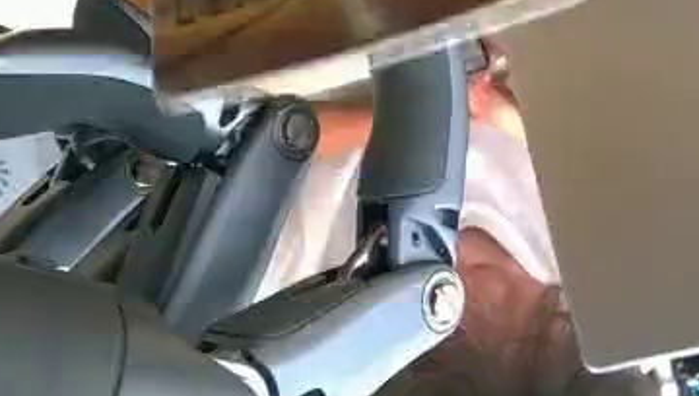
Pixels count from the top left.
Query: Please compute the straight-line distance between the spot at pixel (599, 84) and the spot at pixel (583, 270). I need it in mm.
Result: approx. 83 millimeters
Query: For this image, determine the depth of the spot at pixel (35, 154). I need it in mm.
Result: approx. 1423 millimeters
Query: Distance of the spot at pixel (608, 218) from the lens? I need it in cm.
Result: approx. 32.4 centimeters
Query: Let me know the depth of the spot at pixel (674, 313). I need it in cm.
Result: approx. 30.0 centimeters
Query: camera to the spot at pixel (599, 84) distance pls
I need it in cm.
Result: approx. 34.9 centimeters
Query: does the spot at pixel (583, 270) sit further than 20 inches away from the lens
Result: no
